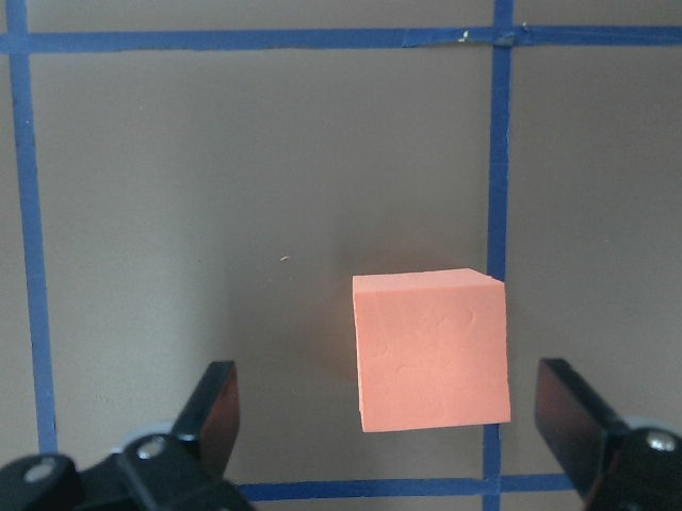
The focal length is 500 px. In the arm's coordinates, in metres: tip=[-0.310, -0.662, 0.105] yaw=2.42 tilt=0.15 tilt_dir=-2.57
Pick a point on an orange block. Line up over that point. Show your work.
Orange block: pixel (429, 327)
Where the gripper would land: (375, 342)
Gap right in the image ≈ 0.023 m
Gap up in the image ≈ 0.006 m
Image right, in the arm's axes = (cos(yaw), sin(yaw)) = (cos(2.42), sin(2.42)) = (-0.751, 0.661)
Image up, in the arm's axes = (-sin(yaw), cos(yaw)) = (-0.661, -0.751)
Move = gap right × image right + gap up × image up = 0.023 × (-0.751, 0.661) + 0.006 × (-0.661, -0.751) = (-0.021, 0.011) m
Goal = tip + move = (-0.310, -0.662) + (-0.021, 0.011) = (-0.331, -0.651) m
Length of the move = √((-0.021)² + 0.011²) = 0.024 m
Lined up to begin with (within 0.02 m)? 0.024 ≥ 0.02, so no
